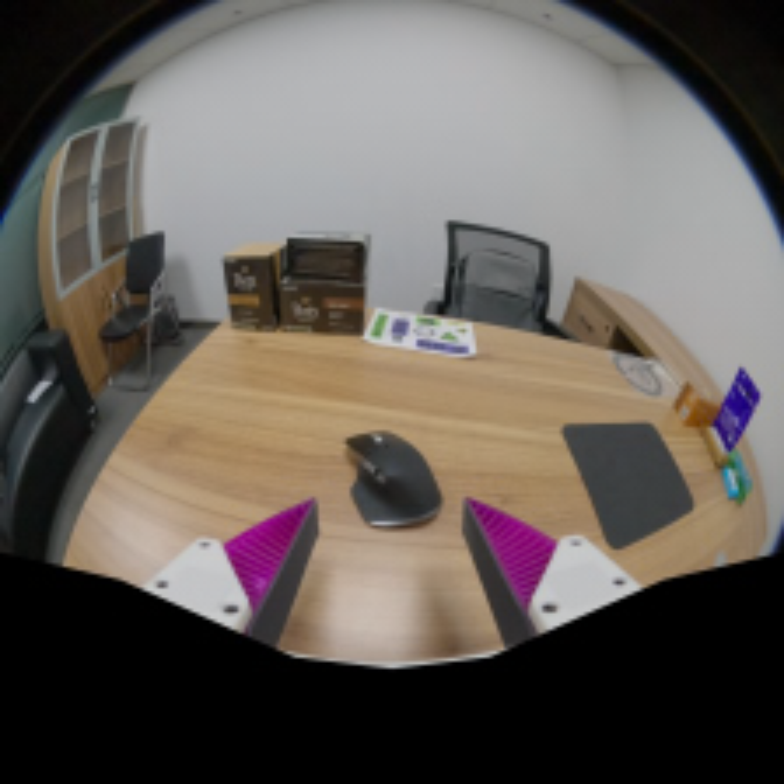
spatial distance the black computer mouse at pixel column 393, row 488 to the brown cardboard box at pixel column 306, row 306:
35.3 cm.
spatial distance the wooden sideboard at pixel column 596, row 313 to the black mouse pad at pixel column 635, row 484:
100.7 cm.
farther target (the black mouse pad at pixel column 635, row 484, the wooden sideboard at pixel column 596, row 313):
The wooden sideboard.
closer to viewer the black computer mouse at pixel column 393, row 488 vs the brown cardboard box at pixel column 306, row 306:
The black computer mouse.
